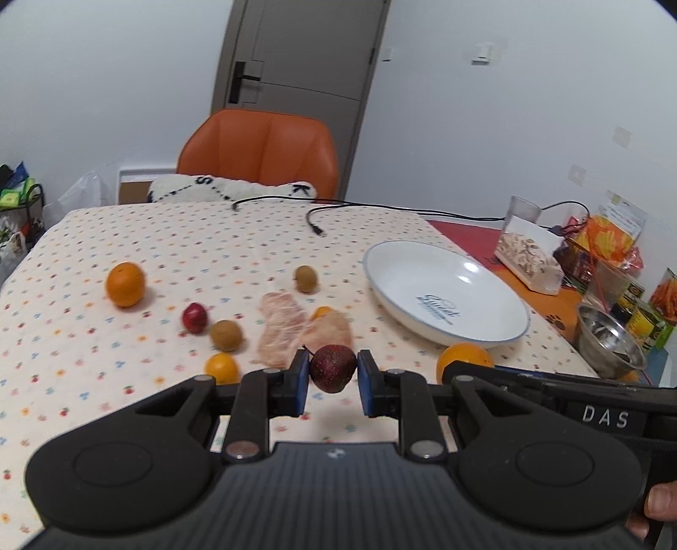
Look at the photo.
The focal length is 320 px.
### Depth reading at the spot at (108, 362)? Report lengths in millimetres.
193

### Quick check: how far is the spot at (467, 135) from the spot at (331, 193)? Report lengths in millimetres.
663

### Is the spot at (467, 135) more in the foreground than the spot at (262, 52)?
yes

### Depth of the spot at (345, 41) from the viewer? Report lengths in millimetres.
1408

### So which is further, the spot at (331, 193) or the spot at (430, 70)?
spot at (430, 70)

